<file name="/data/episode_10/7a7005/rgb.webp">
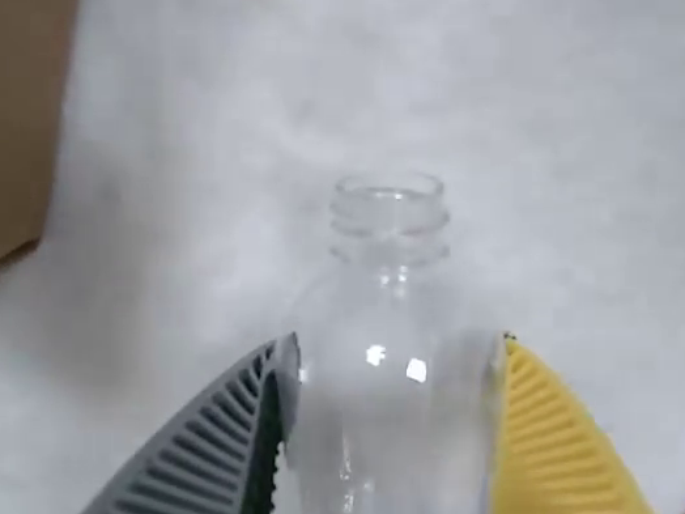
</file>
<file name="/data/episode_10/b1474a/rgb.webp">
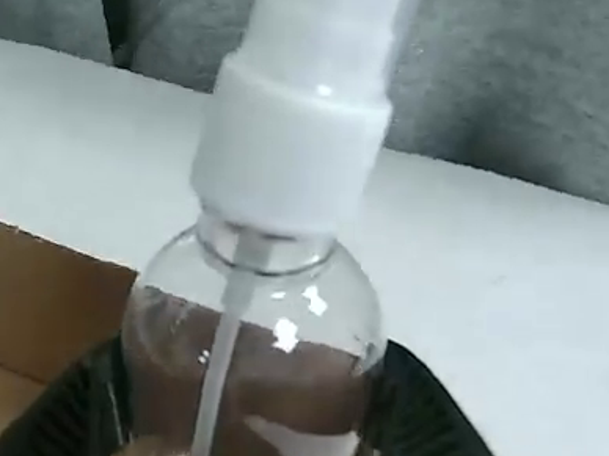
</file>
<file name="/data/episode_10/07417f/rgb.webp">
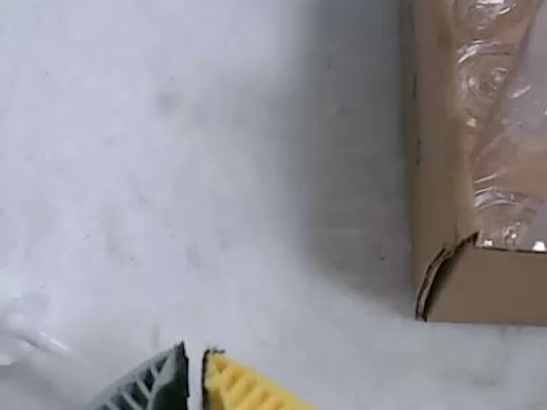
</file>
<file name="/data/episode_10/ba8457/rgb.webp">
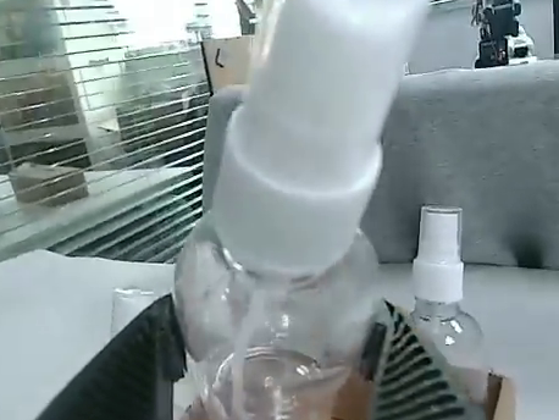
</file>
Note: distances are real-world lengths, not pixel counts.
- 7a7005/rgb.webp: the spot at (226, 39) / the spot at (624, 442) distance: 12.0 cm
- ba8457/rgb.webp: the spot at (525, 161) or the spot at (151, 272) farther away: the spot at (151, 272)
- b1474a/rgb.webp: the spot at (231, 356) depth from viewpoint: 11.0 cm
